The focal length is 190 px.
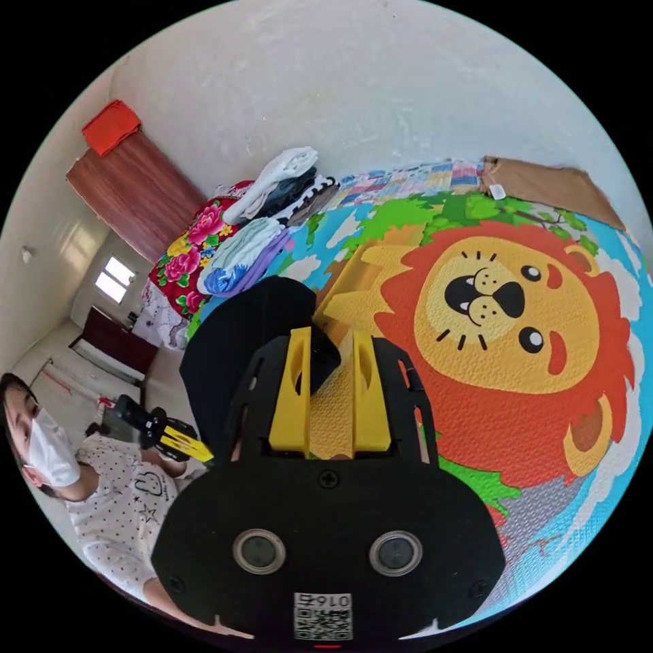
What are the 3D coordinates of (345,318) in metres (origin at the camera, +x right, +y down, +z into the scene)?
(0.030, -0.023, 0.332)

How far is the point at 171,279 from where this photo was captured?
0.853 metres

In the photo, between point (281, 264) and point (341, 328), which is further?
point (281, 264)

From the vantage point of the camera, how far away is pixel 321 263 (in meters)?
0.476

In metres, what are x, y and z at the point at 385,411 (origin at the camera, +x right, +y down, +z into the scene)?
(0.022, 0.031, 0.069)

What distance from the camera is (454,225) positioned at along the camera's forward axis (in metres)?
0.306

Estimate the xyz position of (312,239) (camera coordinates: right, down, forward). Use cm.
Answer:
(-5.2, -30.6, 59.1)

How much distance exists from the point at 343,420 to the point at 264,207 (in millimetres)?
805

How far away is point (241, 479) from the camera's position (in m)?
0.042

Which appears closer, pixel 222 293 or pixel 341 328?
pixel 341 328

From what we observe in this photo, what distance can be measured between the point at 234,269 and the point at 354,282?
425 mm

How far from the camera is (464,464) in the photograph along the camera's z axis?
0.133 meters

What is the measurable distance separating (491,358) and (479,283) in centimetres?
11.8

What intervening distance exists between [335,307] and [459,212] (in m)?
0.357

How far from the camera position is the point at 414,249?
0.329m

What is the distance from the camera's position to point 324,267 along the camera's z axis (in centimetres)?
45.8

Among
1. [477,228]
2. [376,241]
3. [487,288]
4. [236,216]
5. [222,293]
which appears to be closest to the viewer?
[487,288]

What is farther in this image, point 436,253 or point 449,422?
point 436,253

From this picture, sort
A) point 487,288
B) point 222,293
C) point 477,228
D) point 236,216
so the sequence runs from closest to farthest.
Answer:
point 487,288
point 477,228
point 222,293
point 236,216

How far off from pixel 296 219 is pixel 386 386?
768 millimetres

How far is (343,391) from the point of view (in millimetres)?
261

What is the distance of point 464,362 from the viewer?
19.0cm

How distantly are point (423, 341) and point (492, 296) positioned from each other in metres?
0.122
